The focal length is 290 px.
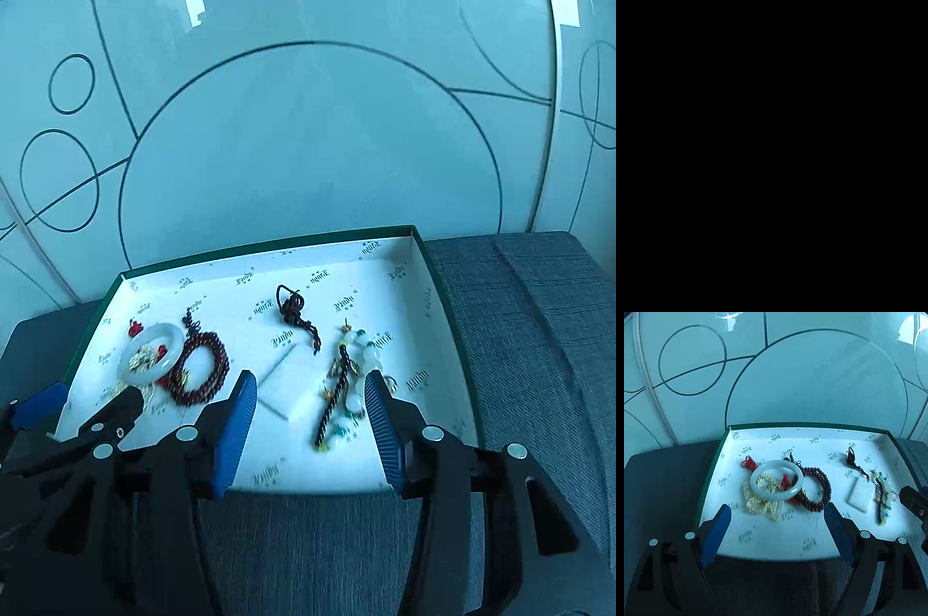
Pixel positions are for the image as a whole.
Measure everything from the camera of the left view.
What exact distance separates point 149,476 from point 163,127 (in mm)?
292

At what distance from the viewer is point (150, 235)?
0.31 m

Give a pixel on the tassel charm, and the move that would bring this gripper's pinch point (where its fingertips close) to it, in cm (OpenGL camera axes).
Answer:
(343, 379), offset (2.2, -1.3, -6.5)

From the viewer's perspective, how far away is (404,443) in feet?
0.24

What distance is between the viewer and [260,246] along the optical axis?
0.904 ft

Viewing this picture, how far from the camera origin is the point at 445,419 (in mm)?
165

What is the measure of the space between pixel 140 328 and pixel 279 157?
8.72 inches

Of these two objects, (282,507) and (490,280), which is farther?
(490,280)

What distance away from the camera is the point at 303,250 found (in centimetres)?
27.2

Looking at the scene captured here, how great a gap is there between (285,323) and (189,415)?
0.360ft

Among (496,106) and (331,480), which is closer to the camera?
(331,480)

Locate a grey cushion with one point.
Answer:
(547, 355)

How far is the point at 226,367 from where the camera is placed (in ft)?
0.73

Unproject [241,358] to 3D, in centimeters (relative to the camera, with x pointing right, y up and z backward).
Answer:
(-5.4, -4.1, -22.9)

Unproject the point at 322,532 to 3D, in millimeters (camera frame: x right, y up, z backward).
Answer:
(8, -133, -134)

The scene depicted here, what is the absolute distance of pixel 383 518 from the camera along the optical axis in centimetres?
13.3

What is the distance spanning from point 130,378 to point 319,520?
19.3 centimetres

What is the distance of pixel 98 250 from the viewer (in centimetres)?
32.1

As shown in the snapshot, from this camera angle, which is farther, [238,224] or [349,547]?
[238,224]
